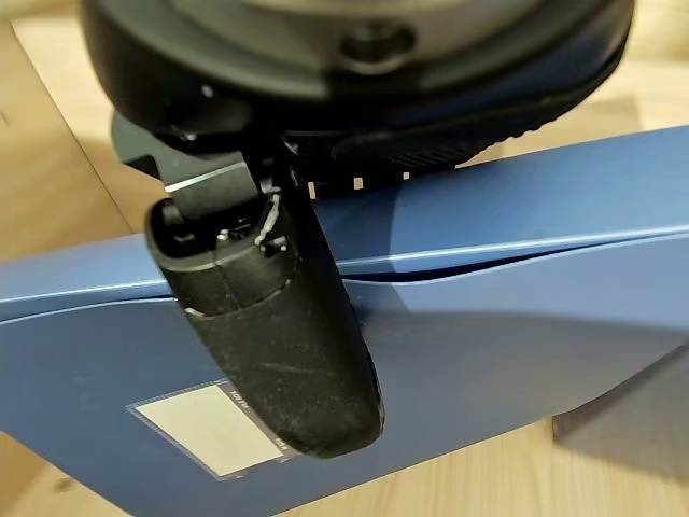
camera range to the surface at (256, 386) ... 0.063 m
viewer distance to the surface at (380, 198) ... 0.091 m
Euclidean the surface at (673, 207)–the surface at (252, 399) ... 0.106 m
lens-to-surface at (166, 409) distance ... 0.111 m
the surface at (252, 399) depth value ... 0.066 m
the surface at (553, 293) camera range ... 0.086 m
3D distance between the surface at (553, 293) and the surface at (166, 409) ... 0.126 m
